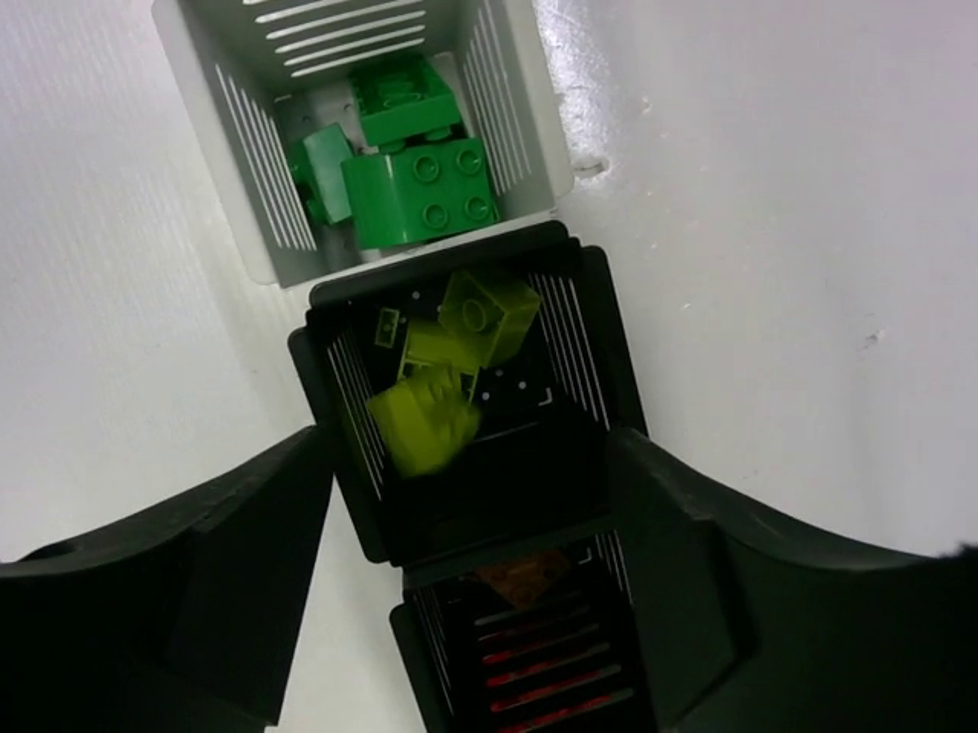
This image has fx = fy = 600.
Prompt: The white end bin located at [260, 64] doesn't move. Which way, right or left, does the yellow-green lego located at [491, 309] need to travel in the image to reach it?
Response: Left

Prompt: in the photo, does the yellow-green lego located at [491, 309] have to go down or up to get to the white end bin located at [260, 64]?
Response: Up

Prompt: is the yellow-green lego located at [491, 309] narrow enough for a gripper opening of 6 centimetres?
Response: Yes

